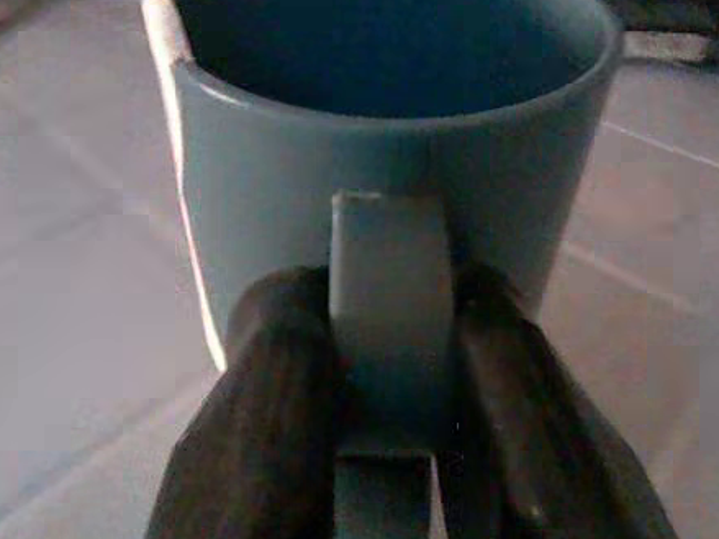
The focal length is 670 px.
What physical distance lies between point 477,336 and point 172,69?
59 mm

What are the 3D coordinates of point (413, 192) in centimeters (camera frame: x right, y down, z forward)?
(0.7, -1.0, 8.5)

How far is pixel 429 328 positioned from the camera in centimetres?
7.4

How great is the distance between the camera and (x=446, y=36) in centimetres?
14.9

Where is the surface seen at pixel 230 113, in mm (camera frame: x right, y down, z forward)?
(-17, -21, 86)

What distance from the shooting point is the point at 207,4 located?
0.413ft

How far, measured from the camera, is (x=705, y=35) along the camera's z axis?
1.114 ft

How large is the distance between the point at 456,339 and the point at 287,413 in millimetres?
21

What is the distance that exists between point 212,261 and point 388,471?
0.05m

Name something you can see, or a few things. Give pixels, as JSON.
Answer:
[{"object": "blue mug", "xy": [388, 120]}]

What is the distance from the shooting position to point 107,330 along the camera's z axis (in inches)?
7.05

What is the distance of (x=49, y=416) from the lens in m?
0.15

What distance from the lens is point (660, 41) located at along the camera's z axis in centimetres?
34.4

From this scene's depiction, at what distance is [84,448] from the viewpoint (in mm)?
146

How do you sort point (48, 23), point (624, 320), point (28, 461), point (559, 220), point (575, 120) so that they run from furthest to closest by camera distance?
point (48, 23)
point (624, 320)
point (28, 461)
point (559, 220)
point (575, 120)

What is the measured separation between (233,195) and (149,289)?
11.0cm

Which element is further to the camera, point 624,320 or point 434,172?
point 624,320

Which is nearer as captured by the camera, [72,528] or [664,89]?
[72,528]
